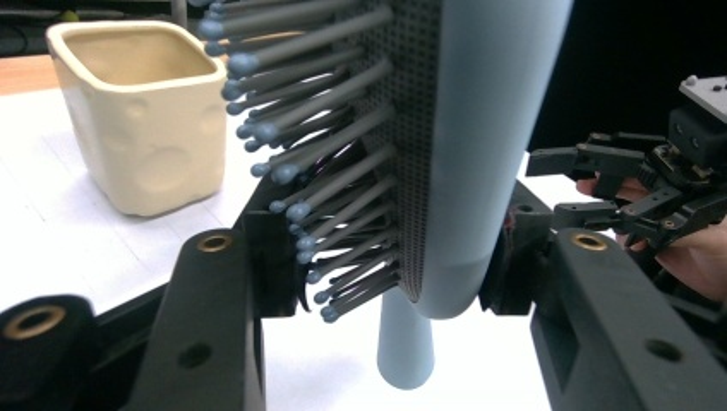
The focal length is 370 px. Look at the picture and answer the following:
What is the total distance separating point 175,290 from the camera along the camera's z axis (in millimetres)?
64

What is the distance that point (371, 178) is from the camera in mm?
79

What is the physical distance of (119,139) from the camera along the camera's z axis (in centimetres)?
21.4

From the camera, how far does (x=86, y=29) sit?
226mm

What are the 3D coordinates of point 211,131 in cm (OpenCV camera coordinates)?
(-10.2, -5.0, 25.1)

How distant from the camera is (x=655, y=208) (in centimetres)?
25.5

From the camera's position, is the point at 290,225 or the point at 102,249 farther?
the point at 102,249

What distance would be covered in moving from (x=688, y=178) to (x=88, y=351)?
0.34 metres

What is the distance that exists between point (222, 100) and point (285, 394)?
18.8 centimetres

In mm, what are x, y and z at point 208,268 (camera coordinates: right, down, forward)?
(-29, 12, 70)

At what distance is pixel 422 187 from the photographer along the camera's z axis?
0.07 meters

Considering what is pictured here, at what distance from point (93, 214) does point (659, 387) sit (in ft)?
1.03

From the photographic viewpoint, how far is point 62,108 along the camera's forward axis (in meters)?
0.33

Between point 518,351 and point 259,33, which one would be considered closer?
point 259,33

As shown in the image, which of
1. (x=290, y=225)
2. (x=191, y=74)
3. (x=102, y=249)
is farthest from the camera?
(x=191, y=74)

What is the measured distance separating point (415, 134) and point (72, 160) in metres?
0.33

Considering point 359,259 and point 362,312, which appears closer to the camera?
point 359,259

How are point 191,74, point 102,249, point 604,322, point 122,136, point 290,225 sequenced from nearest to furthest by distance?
1. point 604,322
2. point 290,225
3. point 122,136
4. point 102,249
5. point 191,74

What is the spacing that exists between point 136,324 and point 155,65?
0.848ft

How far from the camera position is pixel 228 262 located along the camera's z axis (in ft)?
0.24

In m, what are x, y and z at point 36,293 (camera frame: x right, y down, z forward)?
(-0.189, 0.052, 0.214)

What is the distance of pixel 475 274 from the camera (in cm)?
8.5

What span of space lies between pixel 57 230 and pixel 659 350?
312 millimetres
